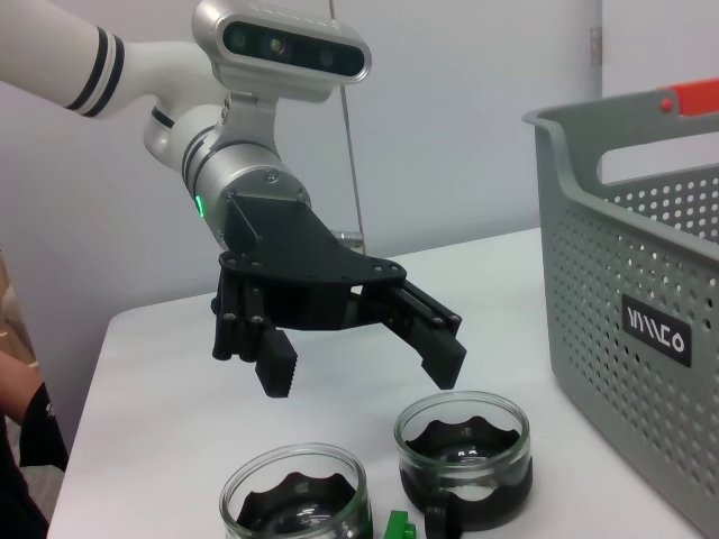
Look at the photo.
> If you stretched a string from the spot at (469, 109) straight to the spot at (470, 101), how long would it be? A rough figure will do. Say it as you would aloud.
one centimetre
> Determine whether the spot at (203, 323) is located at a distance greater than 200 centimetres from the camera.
no
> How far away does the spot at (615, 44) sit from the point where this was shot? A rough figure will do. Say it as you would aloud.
seventy-seven centimetres
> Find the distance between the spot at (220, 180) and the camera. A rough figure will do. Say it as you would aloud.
forty centimetres
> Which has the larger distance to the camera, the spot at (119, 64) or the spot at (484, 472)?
the spot at (119, 64)
